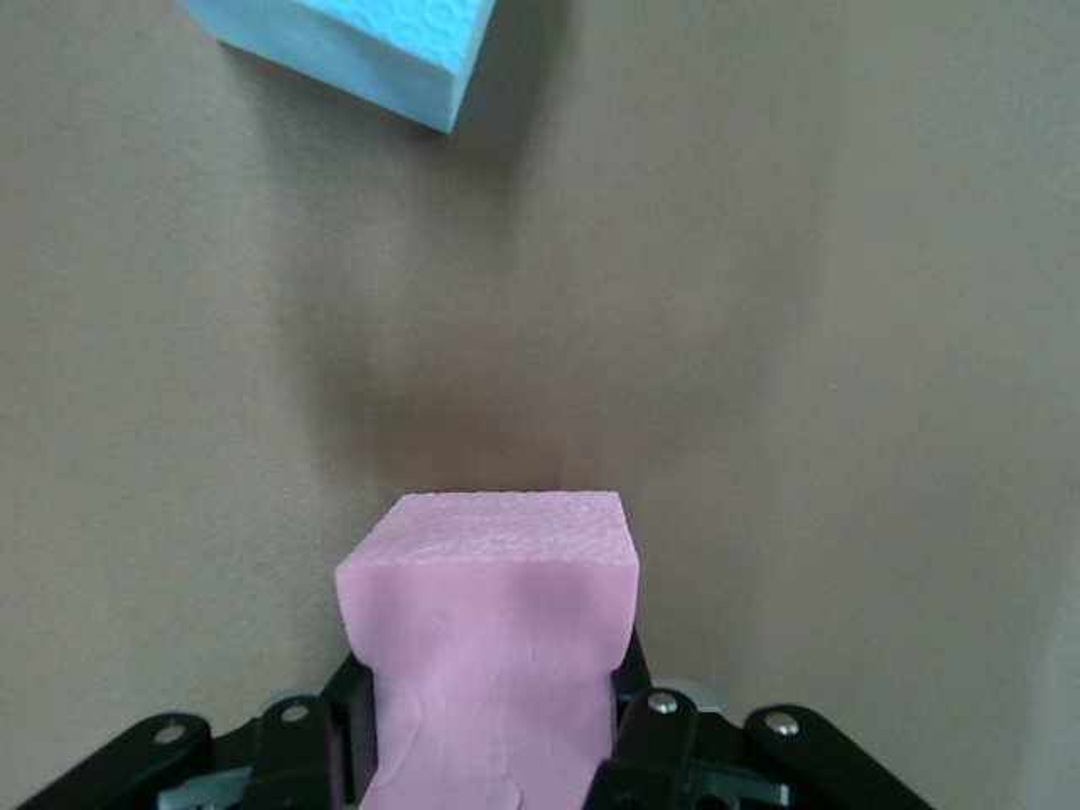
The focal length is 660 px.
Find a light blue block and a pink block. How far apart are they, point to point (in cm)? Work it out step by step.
Light blue block: at (402, 54), depth ~ 10.7 cm
Pink block: at (490, 603), depth ~ 12.2 cm
Difference across the image ~ 9.6 cm
Depth difference = 12.2 - 10.7 = 1.5 cm
Distance = sqrt(difference across the image**2 + depth difference**2) = sqrt(9.6**2 + 1.5**2) = 9.7 cm
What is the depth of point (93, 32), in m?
0.15
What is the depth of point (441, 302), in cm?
17.3
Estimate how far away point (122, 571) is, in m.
0.18
